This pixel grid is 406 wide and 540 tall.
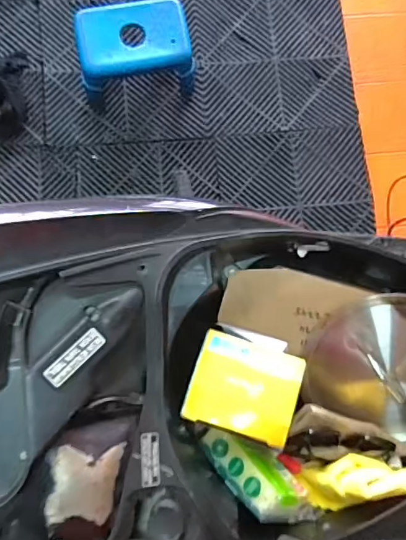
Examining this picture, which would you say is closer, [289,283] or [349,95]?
[289,283]

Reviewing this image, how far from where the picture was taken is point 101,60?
3.695 feet

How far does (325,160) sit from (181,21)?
1.621ft

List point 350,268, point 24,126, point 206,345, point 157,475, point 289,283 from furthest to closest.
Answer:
point 24,126, point 350,268, point 289,283, point 206,345, point 157,475

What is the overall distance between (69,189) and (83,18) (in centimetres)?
39.4

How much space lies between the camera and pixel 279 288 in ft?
1.762

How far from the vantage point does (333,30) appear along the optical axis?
4.333 feet

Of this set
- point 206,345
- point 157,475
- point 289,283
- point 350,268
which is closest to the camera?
point 157,475

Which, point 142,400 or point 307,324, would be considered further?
point 307,324

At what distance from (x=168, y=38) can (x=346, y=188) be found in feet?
1.909

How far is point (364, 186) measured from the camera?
1246 millimetres

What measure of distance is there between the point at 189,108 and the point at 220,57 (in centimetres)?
17.0

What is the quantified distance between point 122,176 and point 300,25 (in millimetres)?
657

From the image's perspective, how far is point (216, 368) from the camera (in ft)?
1.483

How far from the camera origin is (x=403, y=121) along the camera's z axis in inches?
49.77

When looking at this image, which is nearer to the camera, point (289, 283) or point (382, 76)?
point (289, 283)

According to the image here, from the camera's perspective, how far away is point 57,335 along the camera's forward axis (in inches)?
15.99

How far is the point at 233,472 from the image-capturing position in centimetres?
47.2

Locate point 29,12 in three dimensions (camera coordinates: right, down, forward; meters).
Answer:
(-0.463, -0.686, 1.266)

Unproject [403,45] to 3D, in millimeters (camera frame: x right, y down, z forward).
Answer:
(556, -623, 1312)

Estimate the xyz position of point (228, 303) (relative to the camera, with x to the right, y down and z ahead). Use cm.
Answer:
(3.0, 3.9, 54.5)

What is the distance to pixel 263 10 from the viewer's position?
1313 millimetres

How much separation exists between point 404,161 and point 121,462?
3.724ft
